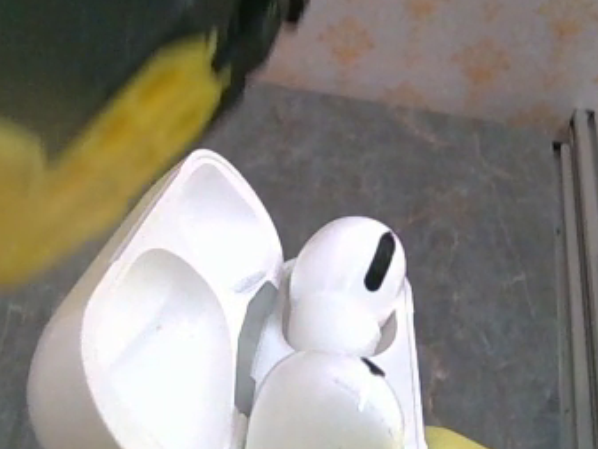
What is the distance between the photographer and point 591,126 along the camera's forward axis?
0.691m

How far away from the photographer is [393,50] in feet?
2.391

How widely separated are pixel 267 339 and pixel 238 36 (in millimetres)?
76

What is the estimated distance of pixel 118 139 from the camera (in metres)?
0.120

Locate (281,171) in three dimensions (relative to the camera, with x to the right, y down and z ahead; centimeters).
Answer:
(-1.5, -4.6, 60.7)

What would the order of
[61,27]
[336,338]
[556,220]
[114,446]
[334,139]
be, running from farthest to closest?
[334,139], [556,220], [61,27], [336,338], [114,446]

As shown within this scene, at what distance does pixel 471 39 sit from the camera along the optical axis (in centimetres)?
70.1

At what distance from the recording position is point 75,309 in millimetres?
62

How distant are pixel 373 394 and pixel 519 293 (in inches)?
18.35

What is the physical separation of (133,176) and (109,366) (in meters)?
0.081

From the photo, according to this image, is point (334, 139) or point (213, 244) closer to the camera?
point (213, 244)

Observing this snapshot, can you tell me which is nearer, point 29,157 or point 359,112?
point 29,157

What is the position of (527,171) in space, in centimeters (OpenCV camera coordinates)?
(20.6, -4.8, 62.5)

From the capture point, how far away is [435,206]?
578mm

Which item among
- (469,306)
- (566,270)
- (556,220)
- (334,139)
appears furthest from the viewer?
(334,139)

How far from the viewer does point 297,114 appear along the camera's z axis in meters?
0.685

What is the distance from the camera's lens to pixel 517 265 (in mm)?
526

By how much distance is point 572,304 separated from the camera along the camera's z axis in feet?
1.630

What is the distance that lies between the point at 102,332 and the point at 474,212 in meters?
0.540

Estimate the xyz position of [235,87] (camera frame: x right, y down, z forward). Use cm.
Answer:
(-1.4, -3.0, 15.2)

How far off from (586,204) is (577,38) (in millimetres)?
186

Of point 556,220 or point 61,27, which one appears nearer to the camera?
point 61,27
